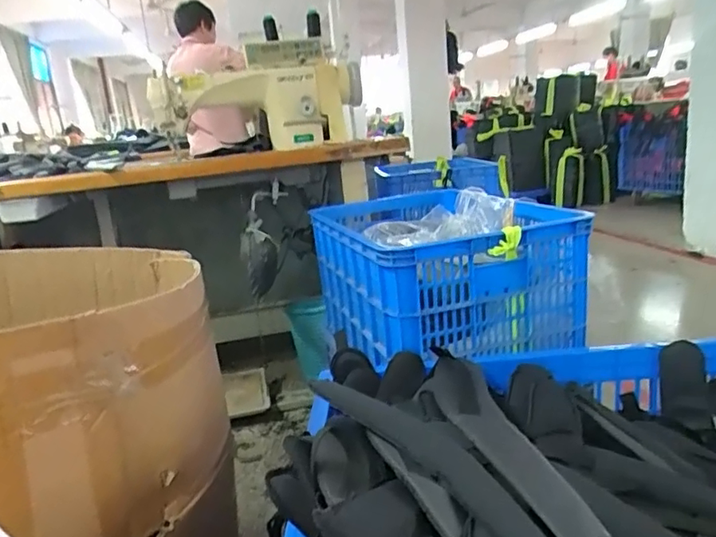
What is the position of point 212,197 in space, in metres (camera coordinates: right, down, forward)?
(-0.420, -0.206, 1.599)

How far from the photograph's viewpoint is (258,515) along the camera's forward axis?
1227 millimetres

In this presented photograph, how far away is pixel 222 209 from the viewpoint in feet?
5.303

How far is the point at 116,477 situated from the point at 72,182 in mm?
894

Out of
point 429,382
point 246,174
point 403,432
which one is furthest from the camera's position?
point 246,174

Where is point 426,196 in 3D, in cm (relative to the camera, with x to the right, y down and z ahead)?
(18.3, -19.1, 147.1)

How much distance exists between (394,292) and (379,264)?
5.4 centimetres

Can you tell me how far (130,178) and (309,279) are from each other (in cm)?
65.1

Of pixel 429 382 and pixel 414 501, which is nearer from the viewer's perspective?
pixel 414 501

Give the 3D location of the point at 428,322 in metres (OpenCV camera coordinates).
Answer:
(0.121, 0.092, 0.948)

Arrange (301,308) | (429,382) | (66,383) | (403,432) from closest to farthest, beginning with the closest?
(66,383) → (403,432) → (429,382) → (301,308)

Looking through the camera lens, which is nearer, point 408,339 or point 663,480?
point 663,480

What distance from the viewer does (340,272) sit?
3.949ft

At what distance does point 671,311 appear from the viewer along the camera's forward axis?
2.335m

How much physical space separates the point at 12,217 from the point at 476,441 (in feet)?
3.977

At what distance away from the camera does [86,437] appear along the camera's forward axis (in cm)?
56.8

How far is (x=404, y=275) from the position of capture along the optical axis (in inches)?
36.14

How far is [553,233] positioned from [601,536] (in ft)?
1.858

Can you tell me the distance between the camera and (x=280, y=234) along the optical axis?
5.911 feet

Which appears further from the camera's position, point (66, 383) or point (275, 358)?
point (275, 358)

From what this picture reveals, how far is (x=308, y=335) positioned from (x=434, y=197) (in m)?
0.549

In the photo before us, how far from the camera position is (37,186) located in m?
1.293

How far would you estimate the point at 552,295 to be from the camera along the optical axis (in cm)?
101.4
